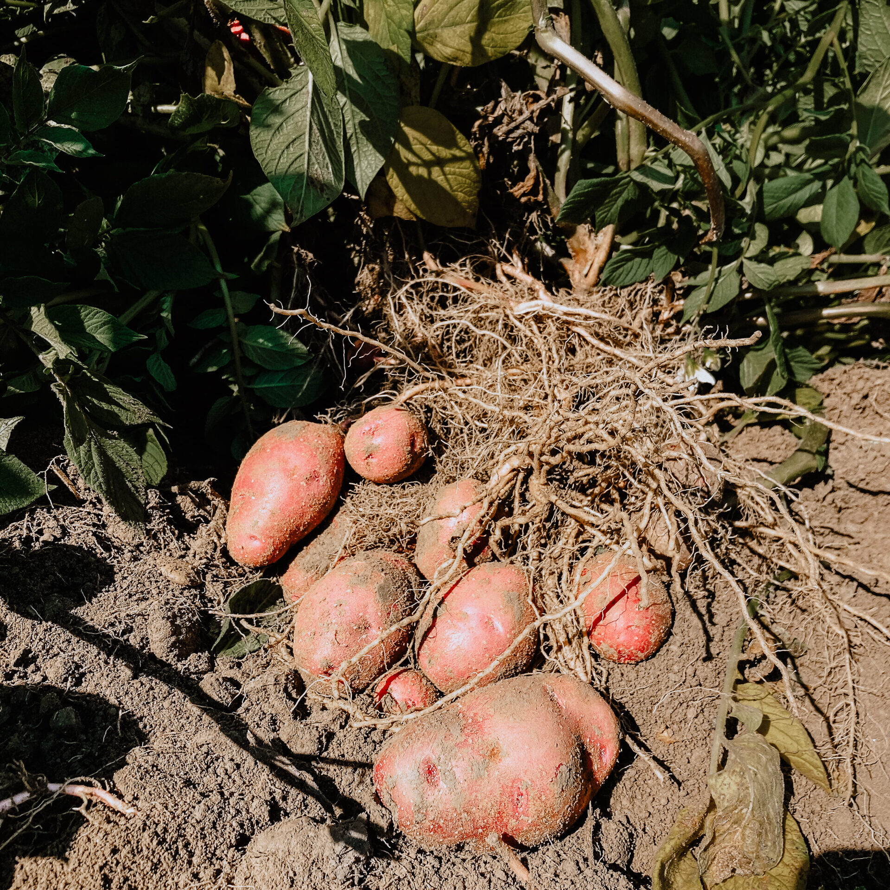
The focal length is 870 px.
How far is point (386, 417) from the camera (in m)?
0.512
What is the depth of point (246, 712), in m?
0.473
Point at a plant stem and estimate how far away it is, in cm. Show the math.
Position in the image: (232, 322)
Edge pixels: (200, 221), (253, 436)
Apparent size = √((253 − 200)² + (436 − 221)²) = 221 px
Actual size ≈ 13.0 cm
Depth = focal length × actual size ÷ apparent size = 870 × 13.0 ÷ 221 = 51.2 cm
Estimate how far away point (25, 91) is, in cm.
41.0
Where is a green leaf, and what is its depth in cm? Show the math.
Position in the image: (365, 101)
Edge pixels: (356, 25), (363, 198)
Apparent size = √((363 − 356)² + (198 − 25)²) = 173 px
Actual size ≈ 9.3 cm
Depth = focal length × actual size ÷ apparent size = 870 × 9.3 ÷ 173 = 46.8 cm
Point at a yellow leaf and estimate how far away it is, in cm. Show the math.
Position in the image: (434, 169)
Edge pixels: (407, 108), (459, 225)
Apparent size = √((459 − 407)² + (225 − 108)²) = 128 px
Actual size ≈ 7.4 cm
Depth = focal length × actual size ÷ apparent size = 870 × 7.4 ÷ 128 = 50.3 cm
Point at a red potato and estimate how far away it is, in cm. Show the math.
Position in the image: (500, 763)
Edge pixels: (383, 802), (618, 723)
Apparent size = √((618 − 383)² + (802 − 723)²) = 248 px
Actual size ≈ 12.6 cm
Depth = focal length × actual size ÷ apparent size = 870 × 12.6 ÷ 248 = 44.2 cm
